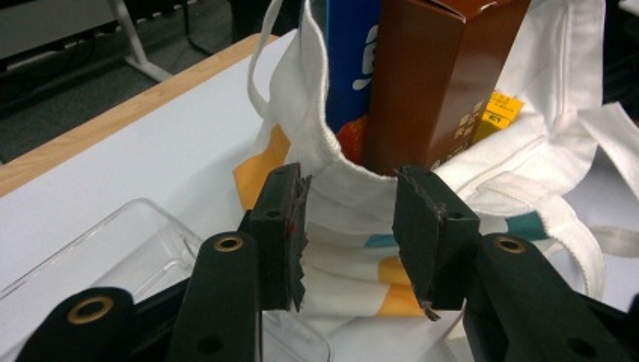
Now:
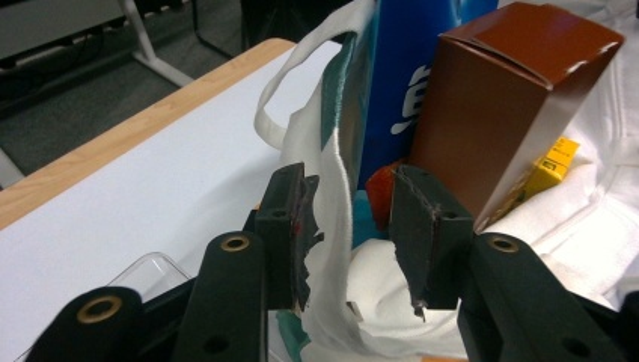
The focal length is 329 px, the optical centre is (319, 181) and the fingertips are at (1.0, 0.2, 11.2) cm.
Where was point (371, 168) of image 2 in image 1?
[338, 122]
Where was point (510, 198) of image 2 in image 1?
[458, 144]
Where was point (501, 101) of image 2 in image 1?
[435, 45]
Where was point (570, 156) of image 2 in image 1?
[514, 111]
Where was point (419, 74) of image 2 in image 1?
[374, 32]
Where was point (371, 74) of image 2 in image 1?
[328, 27]
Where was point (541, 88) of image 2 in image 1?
[459, 22]
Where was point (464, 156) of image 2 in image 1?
[414, 102]
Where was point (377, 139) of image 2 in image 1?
[341, 94]
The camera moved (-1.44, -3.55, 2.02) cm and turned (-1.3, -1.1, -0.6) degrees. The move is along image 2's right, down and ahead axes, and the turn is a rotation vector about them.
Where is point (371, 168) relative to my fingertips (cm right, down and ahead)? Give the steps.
In image 1: (338, 122)
Lens distortion: small
Without the rotation = (338, 122) rotated by (1.3, 1.1, 0.6) degrees = (345, 114)
Shift in y = 114 − 168 = -54 px
Pixels from centre = 114 − 181 = -67 px
Depth = (focal length × move down − pixels from centre × move ahead) / shift = (329 × (-3.55) − (-67) × 2.02) / (-54) = (-1167.95 − (-135.34)) / (-54) = -1032.61 / (-54) = 19.1 cm
Right of the camera = (x − centre x) × depth / focal length = (371 − 319) × 19.1 / 329 = 3.0 cm
Down from the camera = (y − centre y) × depth / focal length = (168 − 181) × 19.1 / 329 = -0.8 cm
From the fingertips = (right, down, depth) − fingertips = (3.0, -0.8, 19.1) − (1.0, 0.2, 11.2) = (2.0, -1.0, 7.9) cm
Would the fingertips close on that exact spot? no
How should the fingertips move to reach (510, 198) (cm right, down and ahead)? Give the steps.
In image 1: (458, 144)
Lens distortion: small
Without the rotation = (458, 144) rotated by (1.3, 1.1, 0.6) degrees = (466, 138)
Shift in y = 138 − 198 = -60 px
Pixels from centre = 138 − 181 = -43 px
Depth = (focal length × move down − pixels from centre × move ahead) / shift = (329 × (-3.55) − (-43) × 2.02) / (-60) = (-1167.95 − (-86.86)) / (-60) = -1081.09 / (-60) = 18.0 cm
Right of the camera = (x − centre x) × depth / focal length = (510 − 319) × 18.0 / 329 = 10.4 cm
Down from the camera = (y − centre y) × depth / focal length = (198 − 181) × 18.0 / 329 = 0.9 cm
From the fingertips = (right, down, depth) − fingertips = (10.4, 0.9, 18.0) − (1.0, 0.2, 11.2) = (9.4, 0.7, 6.8) cm
Would the fingertips close on that exact spot? no
